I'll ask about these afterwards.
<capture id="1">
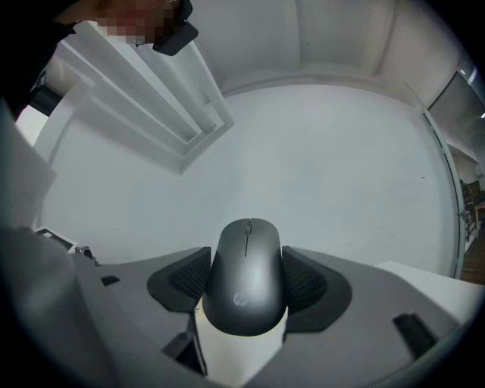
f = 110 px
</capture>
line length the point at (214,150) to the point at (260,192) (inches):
21.7
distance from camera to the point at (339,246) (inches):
20.7
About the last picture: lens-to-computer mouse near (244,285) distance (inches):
2.0
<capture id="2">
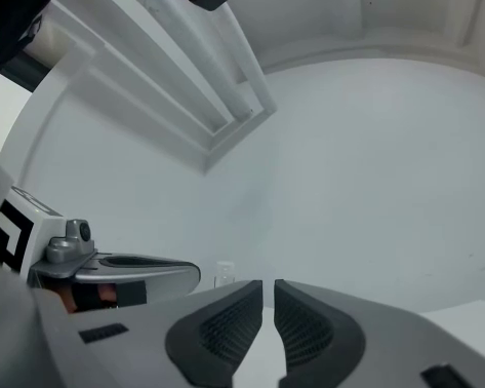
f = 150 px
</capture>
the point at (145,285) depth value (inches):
4.1
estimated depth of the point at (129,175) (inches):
27.1
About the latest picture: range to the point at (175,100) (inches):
36.6
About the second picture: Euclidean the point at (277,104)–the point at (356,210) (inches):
34.2
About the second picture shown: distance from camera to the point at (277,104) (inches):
39.3
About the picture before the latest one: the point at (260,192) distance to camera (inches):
28.8
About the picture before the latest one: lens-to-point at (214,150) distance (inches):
36.5
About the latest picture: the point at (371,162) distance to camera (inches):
23.2
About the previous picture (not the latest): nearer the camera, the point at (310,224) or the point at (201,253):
point at (201,253)
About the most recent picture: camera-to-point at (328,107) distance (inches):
31.3
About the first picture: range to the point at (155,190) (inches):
28.7
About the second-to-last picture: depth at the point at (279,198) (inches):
27.2
